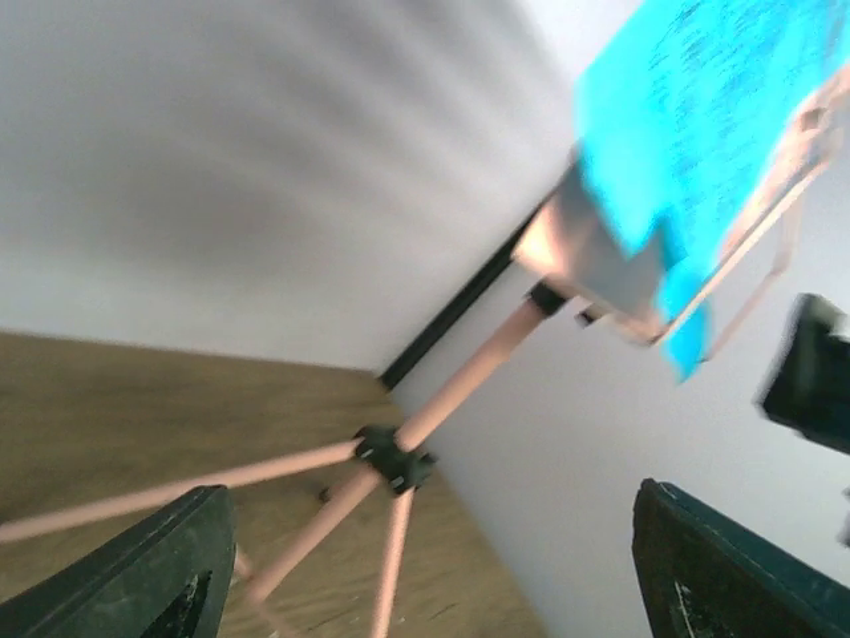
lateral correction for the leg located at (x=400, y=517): left
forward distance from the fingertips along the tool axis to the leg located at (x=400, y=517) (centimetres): 22
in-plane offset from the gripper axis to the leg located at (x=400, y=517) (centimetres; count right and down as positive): [-2, 23]
